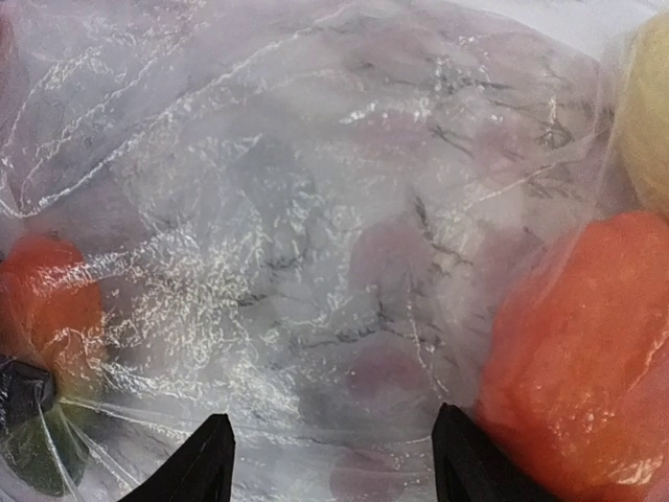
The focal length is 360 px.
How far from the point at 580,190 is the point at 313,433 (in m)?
0.13

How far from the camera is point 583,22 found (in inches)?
4.38

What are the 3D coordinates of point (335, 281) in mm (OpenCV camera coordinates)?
(3, 12, 125)

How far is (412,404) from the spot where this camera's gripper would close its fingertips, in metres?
0.03

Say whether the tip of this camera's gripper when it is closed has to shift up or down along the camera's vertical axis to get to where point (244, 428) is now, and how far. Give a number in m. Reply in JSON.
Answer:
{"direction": "down", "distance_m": 0.019}

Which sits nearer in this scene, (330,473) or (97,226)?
(330,473)

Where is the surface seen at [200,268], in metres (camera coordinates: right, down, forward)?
(-0.051, 0.008, 0.138)

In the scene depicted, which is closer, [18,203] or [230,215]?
[230,215]

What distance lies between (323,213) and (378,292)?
0.03 meters

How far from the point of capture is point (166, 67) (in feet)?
0.52

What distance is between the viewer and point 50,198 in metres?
0.17

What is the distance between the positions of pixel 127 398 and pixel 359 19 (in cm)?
20.1

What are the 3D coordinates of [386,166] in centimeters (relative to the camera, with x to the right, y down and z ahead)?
(2.1, -2.9, 12.5)

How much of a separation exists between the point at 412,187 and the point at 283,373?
0.08 metres

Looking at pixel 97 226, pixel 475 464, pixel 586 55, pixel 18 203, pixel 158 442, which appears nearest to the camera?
pixel 475 464

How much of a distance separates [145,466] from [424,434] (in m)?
0.13

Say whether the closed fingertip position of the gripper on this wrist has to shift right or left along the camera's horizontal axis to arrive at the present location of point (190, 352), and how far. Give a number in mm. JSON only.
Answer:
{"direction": "left", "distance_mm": 57}

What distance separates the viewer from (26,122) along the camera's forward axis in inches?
7.62

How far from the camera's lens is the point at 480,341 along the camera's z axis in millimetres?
110

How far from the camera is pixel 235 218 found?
13.7cm

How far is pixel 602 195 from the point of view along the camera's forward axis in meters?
0.10

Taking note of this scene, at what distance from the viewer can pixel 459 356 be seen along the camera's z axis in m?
0.11

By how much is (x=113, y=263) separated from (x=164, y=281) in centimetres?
3.5

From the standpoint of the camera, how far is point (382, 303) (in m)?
0.12

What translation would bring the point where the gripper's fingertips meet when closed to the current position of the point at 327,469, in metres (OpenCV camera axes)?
(-0.002, 0.030, 0.022)

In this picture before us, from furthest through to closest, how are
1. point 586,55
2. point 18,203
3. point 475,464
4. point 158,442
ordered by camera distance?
point 18,203 → point 158,442 → point 586,55 → point 475,464
